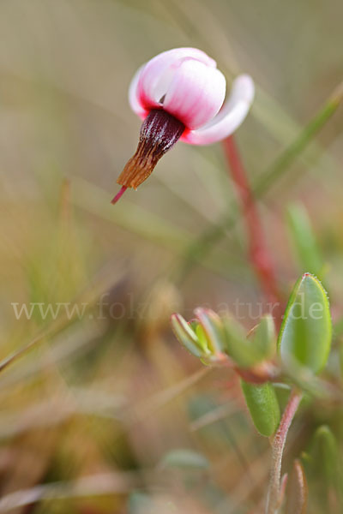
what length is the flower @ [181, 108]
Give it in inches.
0.4 inches
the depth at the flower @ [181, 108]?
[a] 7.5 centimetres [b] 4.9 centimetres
[b] 4.9 centimetres
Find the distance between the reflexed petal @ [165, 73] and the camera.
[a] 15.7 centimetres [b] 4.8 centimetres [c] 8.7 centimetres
[b] 4.8 centimetres
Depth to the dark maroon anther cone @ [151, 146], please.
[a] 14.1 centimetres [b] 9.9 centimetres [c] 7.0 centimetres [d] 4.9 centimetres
[d] 4.9 centimetres
